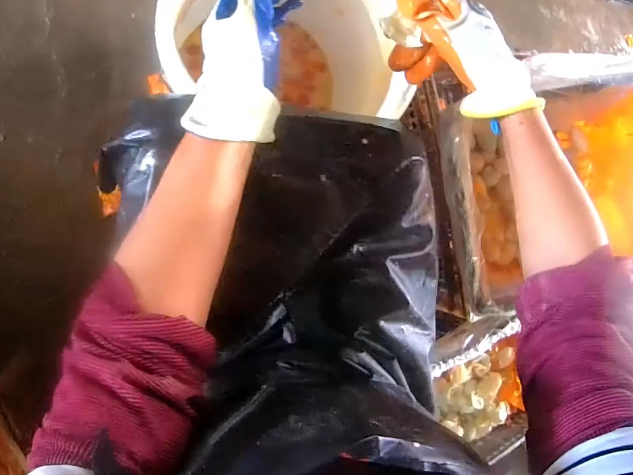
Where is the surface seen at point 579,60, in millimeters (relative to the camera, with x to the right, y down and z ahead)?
(425, -275, 522)

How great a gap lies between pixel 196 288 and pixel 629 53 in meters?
1.981

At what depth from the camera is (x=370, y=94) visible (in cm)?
69.3

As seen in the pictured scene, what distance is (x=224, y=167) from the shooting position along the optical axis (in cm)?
28.1

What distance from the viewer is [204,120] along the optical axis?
0.888ft

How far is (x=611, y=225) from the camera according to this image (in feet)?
2.197

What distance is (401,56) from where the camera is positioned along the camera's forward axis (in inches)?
14.34

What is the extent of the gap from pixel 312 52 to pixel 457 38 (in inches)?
17.86

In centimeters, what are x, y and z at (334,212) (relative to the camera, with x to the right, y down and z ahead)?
(1.5, -2.0, 34.3)

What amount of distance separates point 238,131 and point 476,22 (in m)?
0.218

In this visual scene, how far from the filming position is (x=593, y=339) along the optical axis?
22.1cm

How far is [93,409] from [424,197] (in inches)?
12.45

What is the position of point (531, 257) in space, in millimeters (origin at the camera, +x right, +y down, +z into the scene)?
(182, 17, 317)

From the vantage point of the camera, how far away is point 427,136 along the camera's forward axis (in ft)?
2.124

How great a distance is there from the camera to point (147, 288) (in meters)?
0.250

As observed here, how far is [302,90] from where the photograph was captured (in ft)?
2.331
